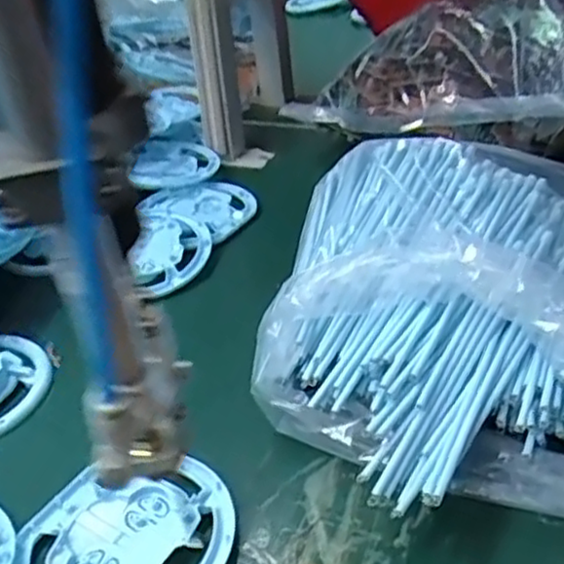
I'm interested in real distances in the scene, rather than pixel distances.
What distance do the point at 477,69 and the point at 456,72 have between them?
1.8 cm

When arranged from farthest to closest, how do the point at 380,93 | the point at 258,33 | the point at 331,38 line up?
the point at 331,38, the point at 258,33, the point at 380,93

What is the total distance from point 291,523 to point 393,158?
0.253m

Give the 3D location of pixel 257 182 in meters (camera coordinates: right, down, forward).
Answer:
(-0.022, -0.091, 0.663)

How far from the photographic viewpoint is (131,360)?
0.181 m

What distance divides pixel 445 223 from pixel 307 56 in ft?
2.575

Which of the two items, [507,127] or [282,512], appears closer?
[282,512]

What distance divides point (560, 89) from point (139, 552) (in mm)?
421

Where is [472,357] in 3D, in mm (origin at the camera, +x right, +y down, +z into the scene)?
(99, 39, 370)

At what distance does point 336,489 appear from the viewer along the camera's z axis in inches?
14.58

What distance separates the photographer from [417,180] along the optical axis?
449 mm

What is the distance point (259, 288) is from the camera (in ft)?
1.938

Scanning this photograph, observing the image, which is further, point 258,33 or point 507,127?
point 258,33

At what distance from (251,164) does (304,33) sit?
1.662 feet

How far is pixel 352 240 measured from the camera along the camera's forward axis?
43.7 centimetres

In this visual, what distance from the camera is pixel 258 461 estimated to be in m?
0.401

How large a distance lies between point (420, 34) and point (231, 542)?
1.574 ft

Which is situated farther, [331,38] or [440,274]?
[331,38]

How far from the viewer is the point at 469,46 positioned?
609 millimetres

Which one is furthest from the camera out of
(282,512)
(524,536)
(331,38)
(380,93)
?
(331,38)

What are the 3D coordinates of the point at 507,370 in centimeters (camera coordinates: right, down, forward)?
(11.6, 4.6, 36.9)

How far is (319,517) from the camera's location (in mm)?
358

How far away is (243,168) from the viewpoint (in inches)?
26.90
